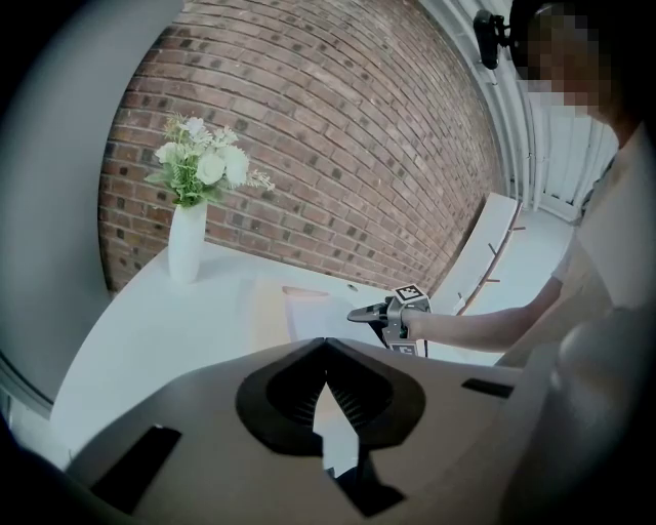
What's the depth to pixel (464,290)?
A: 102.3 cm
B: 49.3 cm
A: 102.3 cm

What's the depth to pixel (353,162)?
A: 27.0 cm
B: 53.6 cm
B: 53.6 cm

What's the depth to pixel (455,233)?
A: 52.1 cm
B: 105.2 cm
B: 105.2 cm

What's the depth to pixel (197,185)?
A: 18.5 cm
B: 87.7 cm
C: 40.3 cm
A: 18.5 cm

